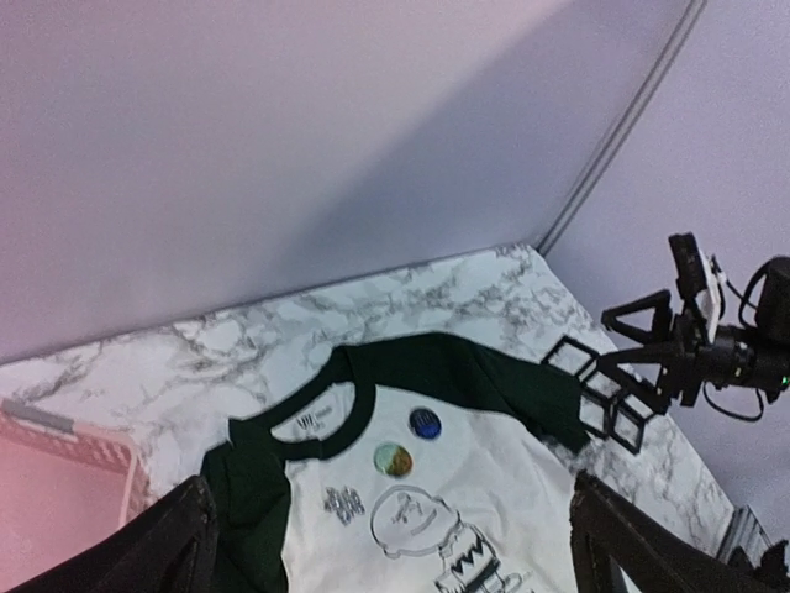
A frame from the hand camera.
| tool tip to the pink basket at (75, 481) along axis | 13.2 cm. |
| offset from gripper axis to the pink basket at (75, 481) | Left by 30.8 cm / down by 20.8 cm. |
